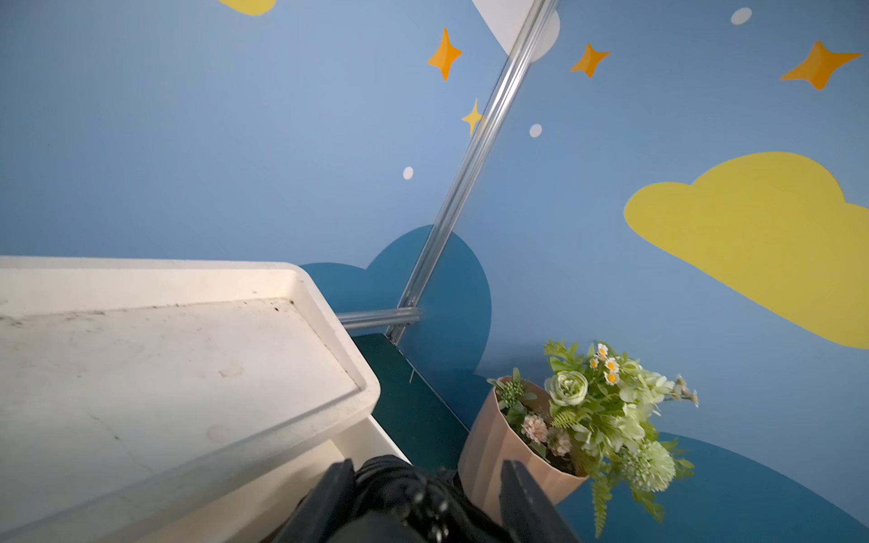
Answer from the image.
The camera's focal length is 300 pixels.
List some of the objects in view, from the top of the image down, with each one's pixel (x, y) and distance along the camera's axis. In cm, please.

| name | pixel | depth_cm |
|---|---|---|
| metal pole | [513, 72] | 59.2 |
| metal pole | [355, 321] | 69.8 |
| green artificial flower bouquet | [596, 425] | 43.0 |
| pink flower pot | [491, 441] | 49.9 |

